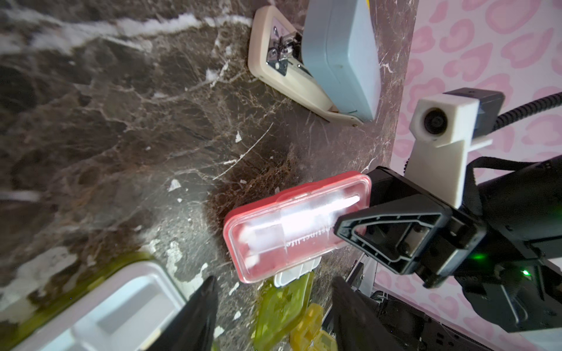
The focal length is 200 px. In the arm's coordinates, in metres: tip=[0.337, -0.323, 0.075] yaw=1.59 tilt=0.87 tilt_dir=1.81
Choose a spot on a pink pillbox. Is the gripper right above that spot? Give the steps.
Pink pillbox: at (291, 228)
Spot straight below the gripper: (205, 235)
Gap right in the picture ≈ 0.050 m
Gap up in the picture ≈ -0.003 m
Picture right, in the arm's axes = (cos(yaw), sin(yaw)) = (cos(1.59), sin(1.59)) = (-0.019, 1.000)
Picture up, in the arm's axes = (-sin(yaw), cos(yaw)) = (-1.000, -0.019)
Move = gap right × picture right + gap up × picture up = 0.050 × (-0.019, 1.000) + (-0.003) × (-1.000, -0.019) = (0.002, 0.050) m
Target = tip + move = (0.337, -0.323) + (0.002, 0.050) = (0.339, -0.273) m
Distance to move = √(0.002² + 0.050²) = 0.050 m
Lined up (within 0.02 m)? 0.050 ≥ 0.02, so no
